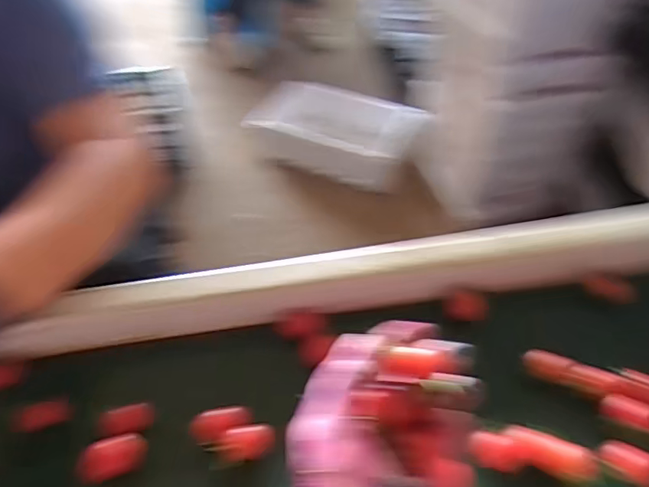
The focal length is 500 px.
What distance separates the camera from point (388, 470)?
276mm

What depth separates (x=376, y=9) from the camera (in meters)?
1.677

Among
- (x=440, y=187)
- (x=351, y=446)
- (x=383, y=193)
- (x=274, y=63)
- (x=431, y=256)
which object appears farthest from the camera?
(x=274, y=63)

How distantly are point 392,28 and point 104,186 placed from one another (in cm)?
141.7

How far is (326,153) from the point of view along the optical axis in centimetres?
149.3

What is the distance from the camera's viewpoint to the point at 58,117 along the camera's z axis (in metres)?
0.529

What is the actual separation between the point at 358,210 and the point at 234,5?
2.843 ft

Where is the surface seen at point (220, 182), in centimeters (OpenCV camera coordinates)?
(-30.1, -17.5, 144.7)

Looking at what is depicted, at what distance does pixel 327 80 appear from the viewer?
6.066 feet

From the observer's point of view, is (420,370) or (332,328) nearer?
(420,370)

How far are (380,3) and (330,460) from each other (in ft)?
5.475

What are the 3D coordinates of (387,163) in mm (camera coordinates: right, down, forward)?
(181, -229, 1442)

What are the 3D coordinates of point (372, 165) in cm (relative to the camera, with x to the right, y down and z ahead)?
(13.9, -22.5, 145.8)

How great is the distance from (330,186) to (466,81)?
54.6 centimetres

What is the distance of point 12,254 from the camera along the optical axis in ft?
1.336

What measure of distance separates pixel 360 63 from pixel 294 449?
5.594ft

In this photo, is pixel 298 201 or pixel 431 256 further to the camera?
pixel 298 201

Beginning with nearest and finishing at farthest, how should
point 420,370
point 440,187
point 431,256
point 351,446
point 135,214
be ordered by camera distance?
point 351,446, point 420,370, point 431,256, point 135,214, point 440,187

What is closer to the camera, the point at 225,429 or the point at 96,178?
the point at 225,429

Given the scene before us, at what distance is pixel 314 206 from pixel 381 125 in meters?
0.301

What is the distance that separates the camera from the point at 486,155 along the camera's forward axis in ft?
3.769

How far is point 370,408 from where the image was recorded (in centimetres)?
28.9

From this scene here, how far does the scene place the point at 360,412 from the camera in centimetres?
28.7
